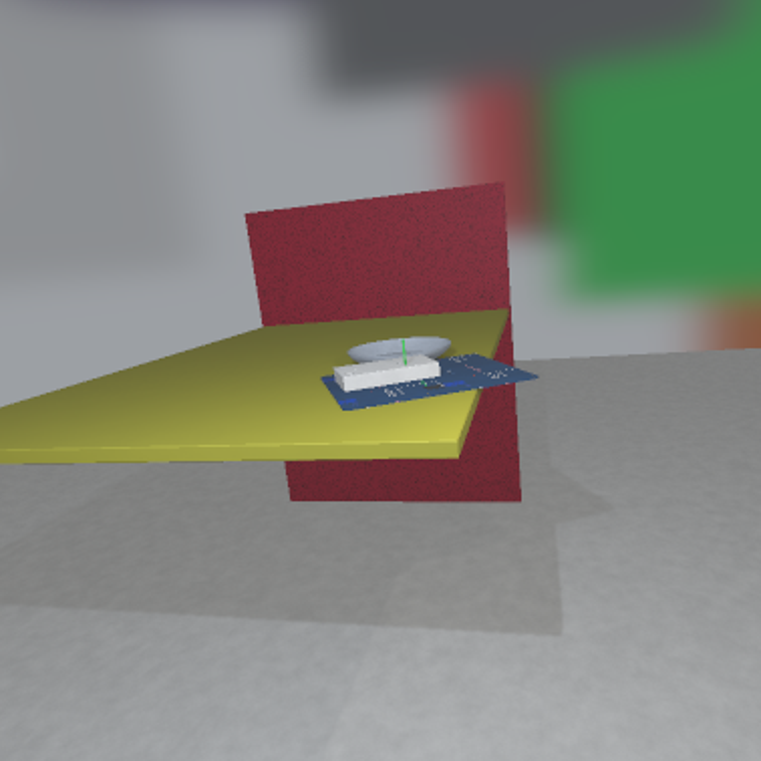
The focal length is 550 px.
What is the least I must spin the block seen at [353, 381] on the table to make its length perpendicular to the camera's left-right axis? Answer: 77 degrees
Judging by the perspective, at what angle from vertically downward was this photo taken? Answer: 78 degrees
